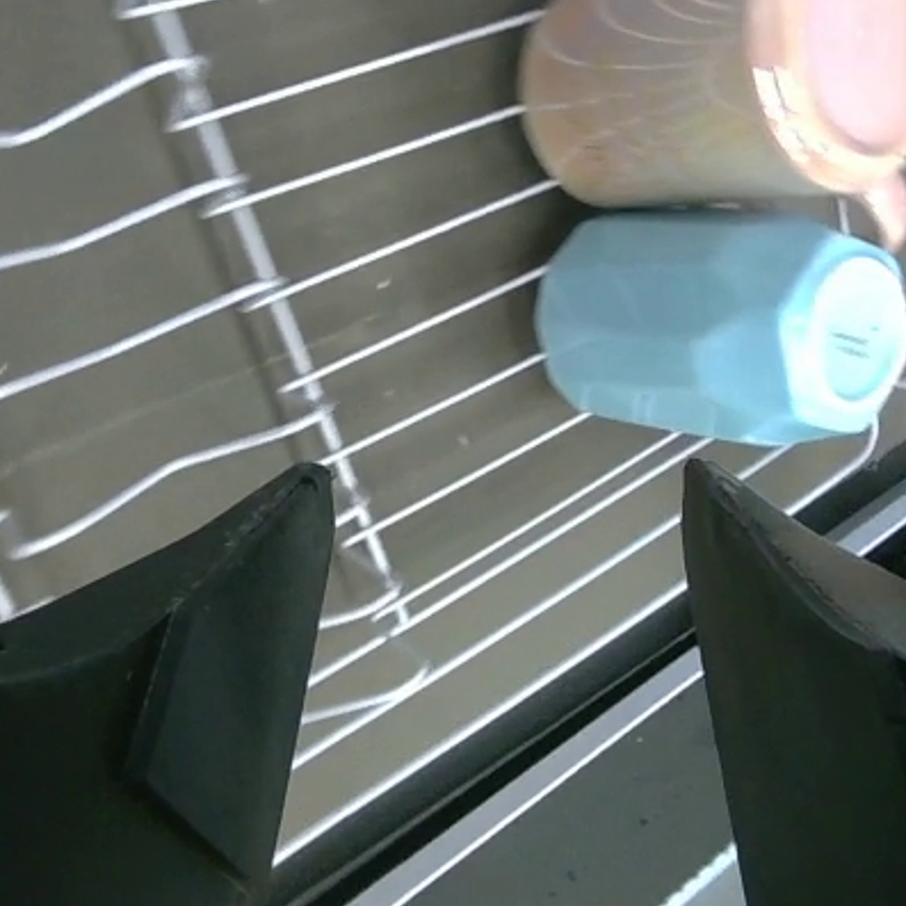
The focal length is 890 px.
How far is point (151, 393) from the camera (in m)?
0.292
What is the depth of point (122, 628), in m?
0.081
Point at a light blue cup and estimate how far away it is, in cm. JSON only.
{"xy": [742, 327], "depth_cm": 25.9}
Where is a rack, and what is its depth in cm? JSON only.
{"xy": [402, 631], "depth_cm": 35.3}
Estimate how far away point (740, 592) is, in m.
0.112
